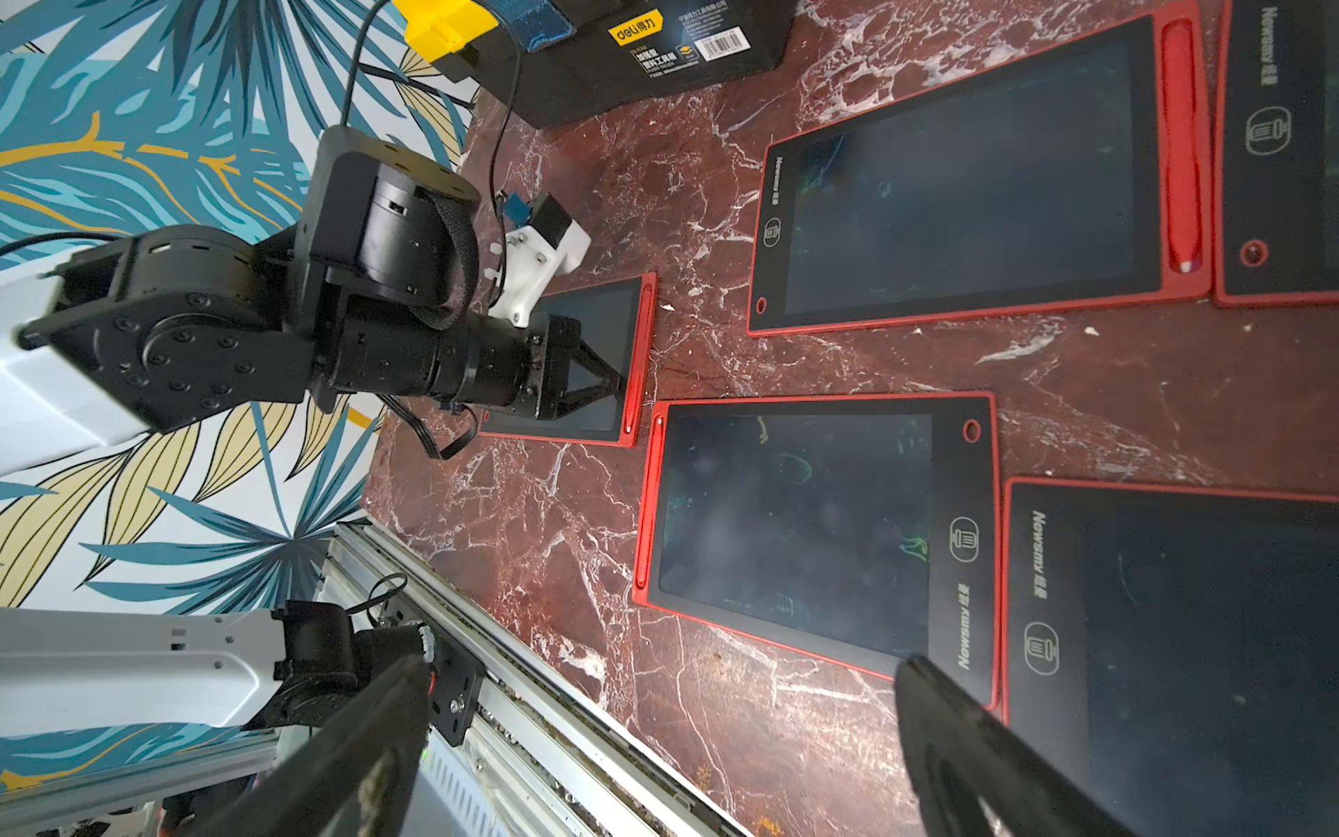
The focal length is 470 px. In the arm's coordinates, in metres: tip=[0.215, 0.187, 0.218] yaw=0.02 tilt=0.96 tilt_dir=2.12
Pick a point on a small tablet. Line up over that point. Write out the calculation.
Small tablet: at (816, 536)
Spot straight below the gripper: (881, 620)
Gap right in the picture ≈ -0.031 m
Gap up in the picture ≈ 0.043 m
Picture right, in the arm's axes = (cos(yaw), sin(yaw)) = (cos(0.02), sin(0.02)) = (1.000, 0.020)
Picture up, in the arm's axes = (-sin(yaw), cos(yaw)) = (-0.020, 1.000)
Move = gap right * picture right + gap up * picture up = -0.031 * (1.000, 0.020) + 0.043 * (-0.020, 1.000) = (-0.032, 0.042) m
Target = tip + move = (0.215, 0.187) + (-0.032, 0.042) = (0.183, 0.229) m
Length of the move = sqrt((-0.032)^2 + 0.042^2) = 0.053 m
Lined up before moving (within 0.02 m)? 0.053 >= 0.02, so no
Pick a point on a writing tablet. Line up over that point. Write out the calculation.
Writing tablet: at (1174, 652)
Spot straight below the gripper: (881, 620)
Gap right in the picture ≈ 0.109 m
Gap up in the picture ≈ -0.006 m
Picture right, in the arm's axes = (cos(yaw), sin(yaw)) = (cos(0.02), sin(0.02)) = (1.000, 0.020)
Picture up, in the arm's axes = (-sin(yaw), cos(yaw)) = (-0.020, 1.000)
Move = gap right * picture right + gap up * picture up = 0.109 * (1.000, 0.020) + (-0.006) * (-0.020, 1.000) = (0.109, -0.004) m
Target = tip + move = (0.215, 0.187) + (0.109, -0.004) = (0.324, 0.183) m
Length of the move = sqrt(0.109^2 + (-0.004)^2) = 0.109 m
Lined up before moving (within 0.02 m)? 0.109 >= 0.02, so no
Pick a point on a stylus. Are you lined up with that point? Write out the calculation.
Stylus: at (1178, 36)
Spot straight below the gripper: (881, 620)
Gap right in the picture ≈ 0.171 m
Gap up in the picture ≈ 0.254 m
Picture right, in the arm's axes = (cos(yaw), sin(yaw)) = (cos(0.02), sin(0.02)) = (1.000, 0.020)
Picture up, in the arm's axes = (-sin(yaw), cos(yaw)) = (-0.020, 1.000)
Move = gap right * picture right + gap up * picture up = 0.171 * (1.000, 0.020) + 0.254 * (-0.020, 1.000) = (0.166, 0.257) m
Target = tip + move = (0.215, 0.187) + (0.166, 0.257) = (0.381, 0.444) m
Length of the move = sqrt(0.166^2 + 0.257^2) = 0.306 m
Lined up (within 0.02 m)? 0.306 >= 0.02, so no
